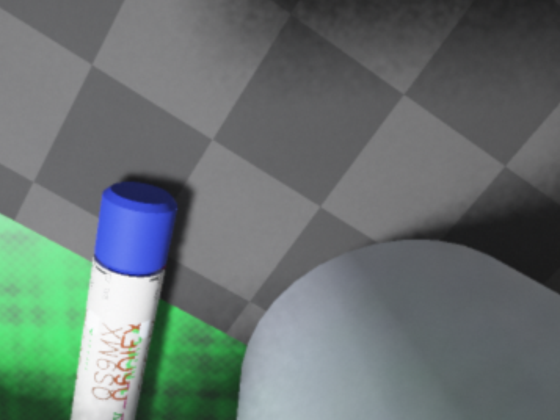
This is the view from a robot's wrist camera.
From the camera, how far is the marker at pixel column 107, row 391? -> Approximately 8.2 cm.
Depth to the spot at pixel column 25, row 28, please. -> Approximately 7.4 cm.
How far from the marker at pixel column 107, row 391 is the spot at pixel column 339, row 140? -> Approximately 5.4 cm.
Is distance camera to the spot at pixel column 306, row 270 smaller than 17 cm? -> Yep.
